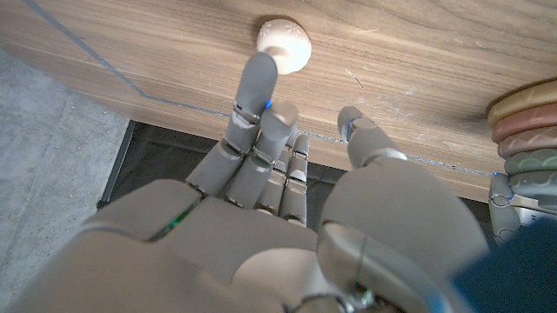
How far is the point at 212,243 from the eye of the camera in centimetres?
6.2

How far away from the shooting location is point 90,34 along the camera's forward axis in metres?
0.24

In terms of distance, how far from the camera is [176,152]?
64.1 centimetres

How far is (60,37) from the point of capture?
0.865 feet

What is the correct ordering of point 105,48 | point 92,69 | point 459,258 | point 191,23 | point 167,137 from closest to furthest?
point 459,258 → point 191,23 → point 105,48 → point 92,69 → point 167,137

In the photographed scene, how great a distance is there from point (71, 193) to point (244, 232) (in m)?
0.73

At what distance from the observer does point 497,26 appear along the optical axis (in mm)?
134

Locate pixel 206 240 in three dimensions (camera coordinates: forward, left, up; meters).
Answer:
(0.062, 0.024, -0.023)

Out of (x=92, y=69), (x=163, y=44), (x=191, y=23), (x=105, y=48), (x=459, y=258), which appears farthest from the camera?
(x=92, y=69)

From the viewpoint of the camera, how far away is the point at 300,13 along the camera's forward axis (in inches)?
6.15

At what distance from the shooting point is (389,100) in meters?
0.24

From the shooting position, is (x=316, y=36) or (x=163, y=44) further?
(x=163, y=44)

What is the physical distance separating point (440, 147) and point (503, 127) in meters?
0.15

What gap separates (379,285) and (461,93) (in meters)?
0.24

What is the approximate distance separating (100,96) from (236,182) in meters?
0.58

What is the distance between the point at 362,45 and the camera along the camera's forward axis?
0.17 meters

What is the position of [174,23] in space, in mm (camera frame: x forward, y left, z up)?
(195, 108, 130)

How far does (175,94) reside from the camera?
359 millimetres

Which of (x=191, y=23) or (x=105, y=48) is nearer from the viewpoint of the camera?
(x=191, y=23)

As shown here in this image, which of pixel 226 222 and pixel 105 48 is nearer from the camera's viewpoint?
pixel 226 222

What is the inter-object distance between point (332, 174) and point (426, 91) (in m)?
0.45

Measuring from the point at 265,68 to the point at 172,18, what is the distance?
0.17 m

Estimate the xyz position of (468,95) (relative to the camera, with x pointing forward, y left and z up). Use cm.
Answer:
(20.1, -19.4, 6.5)
